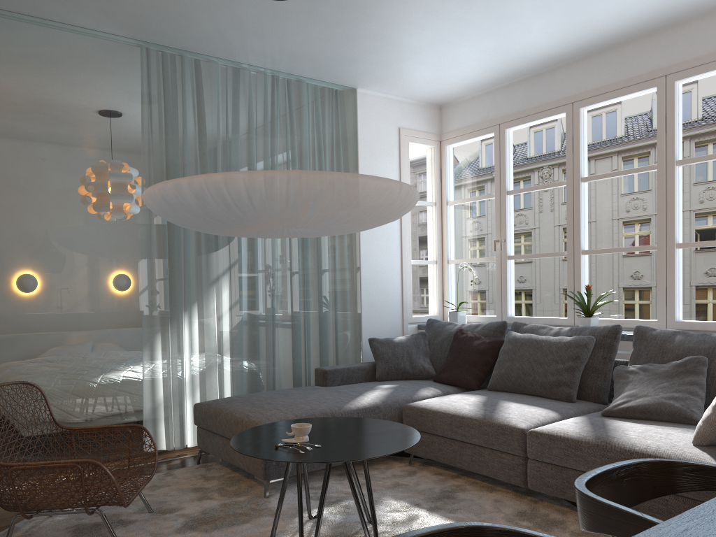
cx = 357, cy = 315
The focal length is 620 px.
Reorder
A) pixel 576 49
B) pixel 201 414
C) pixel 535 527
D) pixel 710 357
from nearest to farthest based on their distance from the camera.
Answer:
pixel 535 527 < pixel 710 357 < pixel 201 414 < pixel 576 49

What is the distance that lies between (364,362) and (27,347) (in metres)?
2.35

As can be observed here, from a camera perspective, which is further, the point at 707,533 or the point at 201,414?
the point at 201,414

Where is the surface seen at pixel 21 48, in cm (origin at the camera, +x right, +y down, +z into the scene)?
(-198, -156, 363)

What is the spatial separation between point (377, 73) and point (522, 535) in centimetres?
427

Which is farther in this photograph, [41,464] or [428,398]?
[428,398]

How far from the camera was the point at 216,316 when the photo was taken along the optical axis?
4390mm

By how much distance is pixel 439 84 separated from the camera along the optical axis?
5.03 meters

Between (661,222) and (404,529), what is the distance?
2673 millimetres

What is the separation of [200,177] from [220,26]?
5.47 ft

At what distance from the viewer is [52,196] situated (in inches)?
147

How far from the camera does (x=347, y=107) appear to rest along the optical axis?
16.5ft

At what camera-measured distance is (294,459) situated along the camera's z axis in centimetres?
241

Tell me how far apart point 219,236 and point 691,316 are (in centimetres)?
5909

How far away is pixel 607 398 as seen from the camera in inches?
144

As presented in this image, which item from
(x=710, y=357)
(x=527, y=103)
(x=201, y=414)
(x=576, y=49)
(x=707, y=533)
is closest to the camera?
(x=707, y=533)

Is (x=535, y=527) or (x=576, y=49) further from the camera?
(x=576, y=49)

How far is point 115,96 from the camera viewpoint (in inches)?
156

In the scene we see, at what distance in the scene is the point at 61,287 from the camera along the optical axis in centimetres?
378

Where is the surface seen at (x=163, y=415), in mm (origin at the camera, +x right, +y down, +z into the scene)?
(-1311, 680, 4177)

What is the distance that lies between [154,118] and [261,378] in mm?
1956

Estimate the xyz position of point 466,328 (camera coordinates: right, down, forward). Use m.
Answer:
(0.82, 0.10, 4.69)

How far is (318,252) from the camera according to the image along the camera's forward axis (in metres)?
4.90
